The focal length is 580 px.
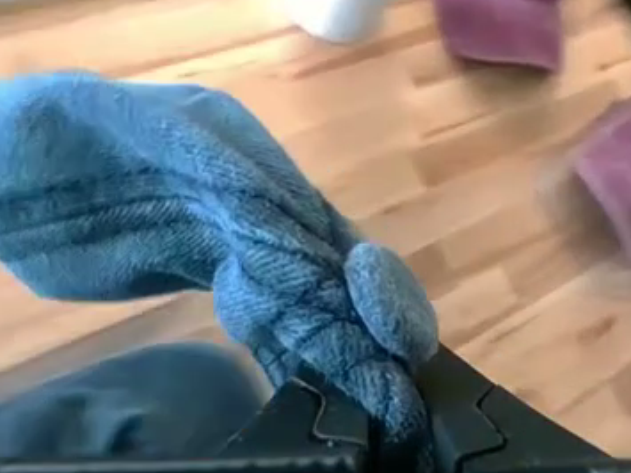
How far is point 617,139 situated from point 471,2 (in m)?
0.200

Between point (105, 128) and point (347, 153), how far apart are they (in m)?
0.413

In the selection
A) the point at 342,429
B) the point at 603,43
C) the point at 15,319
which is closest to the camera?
the point at 342,429

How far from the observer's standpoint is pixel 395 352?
8.4cm

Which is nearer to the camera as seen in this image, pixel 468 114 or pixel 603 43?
pixel 468 114

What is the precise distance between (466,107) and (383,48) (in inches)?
3.94

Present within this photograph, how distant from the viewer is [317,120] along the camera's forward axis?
0.508 m

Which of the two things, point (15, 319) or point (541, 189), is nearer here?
point (15, 319)

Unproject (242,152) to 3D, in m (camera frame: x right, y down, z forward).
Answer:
(-0.013, -0.015, 0.101)

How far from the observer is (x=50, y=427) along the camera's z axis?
312mm

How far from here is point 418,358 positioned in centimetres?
8.3

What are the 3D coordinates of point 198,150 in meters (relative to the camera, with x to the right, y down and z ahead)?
(-0.020, -0.015, 0.098)

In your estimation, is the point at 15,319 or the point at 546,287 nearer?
the point at 15,319

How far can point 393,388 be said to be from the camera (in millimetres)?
76

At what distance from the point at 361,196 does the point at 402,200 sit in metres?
0.039

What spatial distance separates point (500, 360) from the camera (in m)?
0.495

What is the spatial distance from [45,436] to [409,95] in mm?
411

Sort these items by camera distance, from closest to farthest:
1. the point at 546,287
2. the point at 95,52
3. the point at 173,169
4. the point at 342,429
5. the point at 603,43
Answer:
1. the point at 342,429
2. the point at 173,169
3. the point at 95,52
4. the point at 546,287
5. the point at 603,43

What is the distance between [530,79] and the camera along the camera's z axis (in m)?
0.602

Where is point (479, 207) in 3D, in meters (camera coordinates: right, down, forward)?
(0.153, -0.027, 0.534)

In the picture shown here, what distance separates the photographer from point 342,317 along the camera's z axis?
0.090m

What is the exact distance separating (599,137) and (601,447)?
12.04 inches

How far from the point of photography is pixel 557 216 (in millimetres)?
561
